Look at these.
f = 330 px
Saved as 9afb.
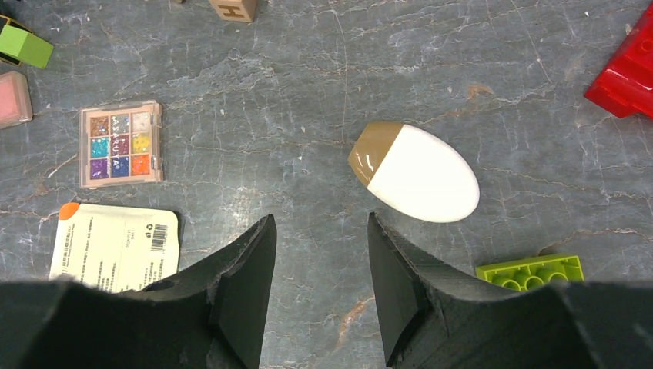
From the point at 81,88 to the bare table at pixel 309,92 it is 213 mm.
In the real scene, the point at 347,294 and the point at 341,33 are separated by 216 mm, point to point.
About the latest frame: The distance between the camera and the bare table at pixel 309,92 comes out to 280 mm.
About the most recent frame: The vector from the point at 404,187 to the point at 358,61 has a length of 115 mm.
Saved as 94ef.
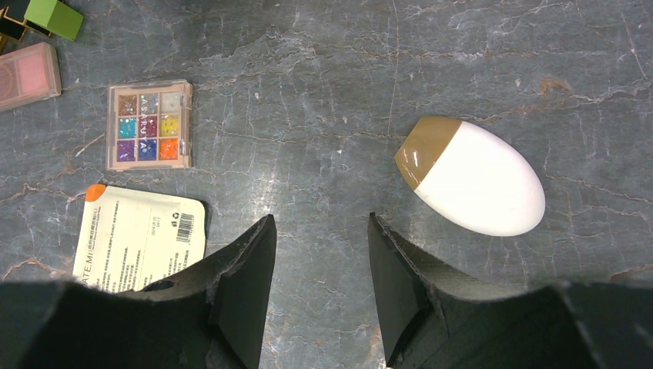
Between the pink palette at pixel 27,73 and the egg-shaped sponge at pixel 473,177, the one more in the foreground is the egg-shaped sponge.
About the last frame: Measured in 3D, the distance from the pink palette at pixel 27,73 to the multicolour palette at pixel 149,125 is 130 mm.
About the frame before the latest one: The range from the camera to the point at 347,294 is 260 mm.
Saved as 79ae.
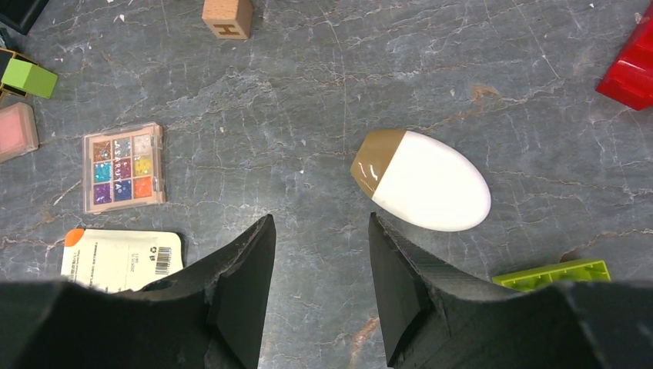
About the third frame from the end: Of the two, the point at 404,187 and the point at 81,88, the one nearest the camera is the point at 404,187.
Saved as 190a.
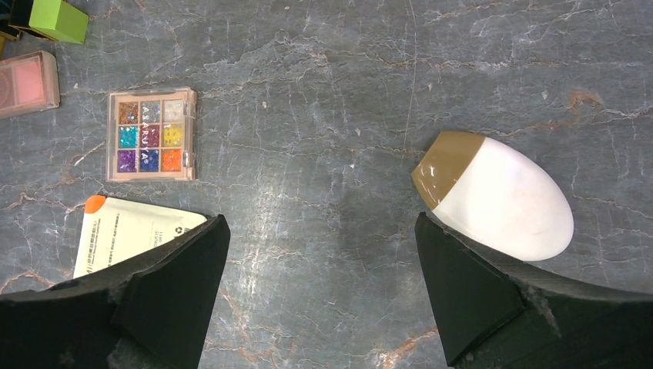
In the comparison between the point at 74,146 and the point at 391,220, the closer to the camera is the point at 391,220.
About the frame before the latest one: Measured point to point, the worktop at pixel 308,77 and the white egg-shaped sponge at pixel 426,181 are 131 mm apart.
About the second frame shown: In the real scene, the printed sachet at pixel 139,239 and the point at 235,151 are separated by 106 mm, point to point.
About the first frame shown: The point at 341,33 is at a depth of 282 mm.
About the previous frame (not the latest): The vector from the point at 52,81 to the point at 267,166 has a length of 231 mm.
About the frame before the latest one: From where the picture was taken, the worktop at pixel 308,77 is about 278 mm away.
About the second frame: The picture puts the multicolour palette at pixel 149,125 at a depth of 270 mm.
